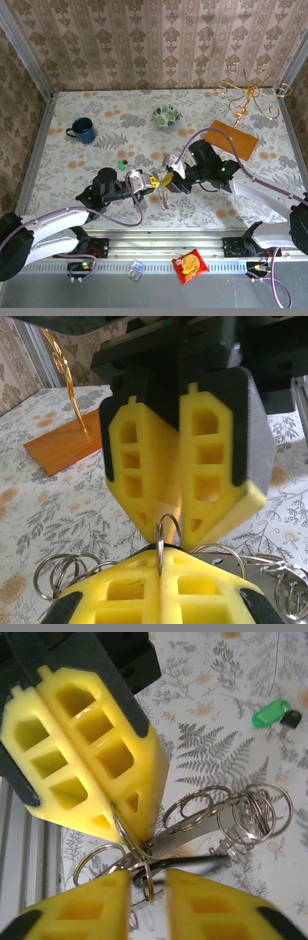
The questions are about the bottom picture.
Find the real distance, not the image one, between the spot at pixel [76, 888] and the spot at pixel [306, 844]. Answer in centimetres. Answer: 21.7
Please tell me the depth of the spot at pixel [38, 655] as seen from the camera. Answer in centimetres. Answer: 7.9
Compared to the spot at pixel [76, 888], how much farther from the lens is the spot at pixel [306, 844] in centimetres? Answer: 14.8
